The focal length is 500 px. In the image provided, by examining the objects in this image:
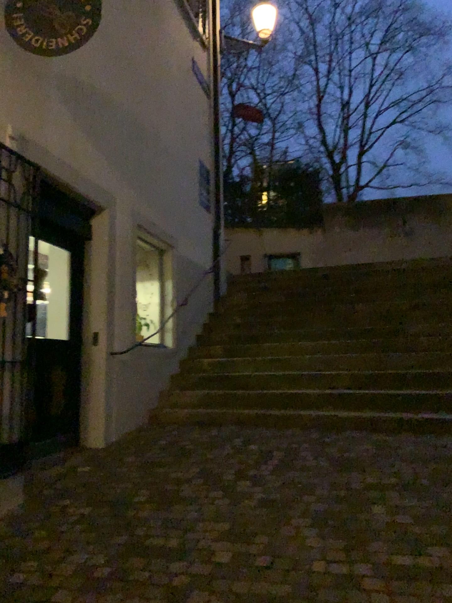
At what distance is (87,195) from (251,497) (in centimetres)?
278

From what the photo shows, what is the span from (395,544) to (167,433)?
259 cm

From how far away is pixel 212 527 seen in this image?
8.65 feet

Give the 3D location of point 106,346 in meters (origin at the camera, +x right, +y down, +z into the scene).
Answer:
(-1.06, 0.46, 4.46)

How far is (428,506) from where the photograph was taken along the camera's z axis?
2699 millimetres

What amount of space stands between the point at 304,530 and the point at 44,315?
2929 mm

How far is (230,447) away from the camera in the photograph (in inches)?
157

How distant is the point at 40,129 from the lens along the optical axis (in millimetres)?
3535

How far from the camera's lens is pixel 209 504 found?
2.93 meters

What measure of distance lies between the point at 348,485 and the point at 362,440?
930 mm

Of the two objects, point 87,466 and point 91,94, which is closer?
point 87,466

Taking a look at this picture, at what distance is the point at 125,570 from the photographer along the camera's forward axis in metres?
2.29

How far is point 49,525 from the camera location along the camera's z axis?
9.18 feet

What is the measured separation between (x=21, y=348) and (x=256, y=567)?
6.39 ft

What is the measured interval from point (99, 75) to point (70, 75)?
583mm

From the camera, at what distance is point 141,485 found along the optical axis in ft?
10.9

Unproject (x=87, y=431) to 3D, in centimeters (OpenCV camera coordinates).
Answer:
(-118, 116, 429)

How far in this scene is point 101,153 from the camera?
4.44 meters

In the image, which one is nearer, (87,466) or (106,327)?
(87,466)

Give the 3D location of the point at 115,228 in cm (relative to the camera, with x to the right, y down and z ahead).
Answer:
(-102, -62, 466)
